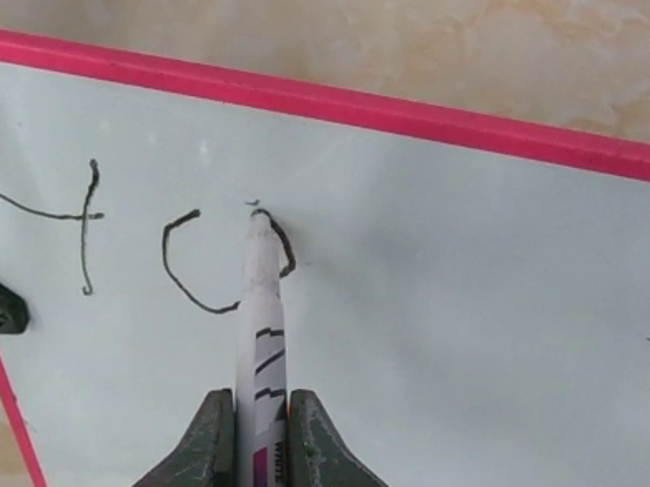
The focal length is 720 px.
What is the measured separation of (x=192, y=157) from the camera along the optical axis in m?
0.172

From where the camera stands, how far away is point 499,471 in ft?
0.725

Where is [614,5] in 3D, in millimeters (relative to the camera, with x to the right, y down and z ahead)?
(142, -117, 373)

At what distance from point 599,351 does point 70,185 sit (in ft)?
0.470

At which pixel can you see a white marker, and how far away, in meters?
(261,316), 0.149 meters

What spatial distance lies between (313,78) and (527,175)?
24.3cm

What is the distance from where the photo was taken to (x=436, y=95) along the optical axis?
0.376 meters

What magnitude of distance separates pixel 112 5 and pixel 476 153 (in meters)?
0.310

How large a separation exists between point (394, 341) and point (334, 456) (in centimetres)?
10.1

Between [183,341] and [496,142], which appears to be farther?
[183,341]

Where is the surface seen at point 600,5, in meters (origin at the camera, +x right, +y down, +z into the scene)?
(0.136, -0.117, 0.374)

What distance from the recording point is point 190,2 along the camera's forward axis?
397 millimetres

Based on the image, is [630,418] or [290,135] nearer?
[290,135]

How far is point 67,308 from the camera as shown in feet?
0.712

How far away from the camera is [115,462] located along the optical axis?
263 millimetres

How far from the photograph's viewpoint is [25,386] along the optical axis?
9.71 inches

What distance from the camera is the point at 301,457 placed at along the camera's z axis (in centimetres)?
9.8

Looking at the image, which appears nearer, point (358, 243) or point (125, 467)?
point (358, 243)
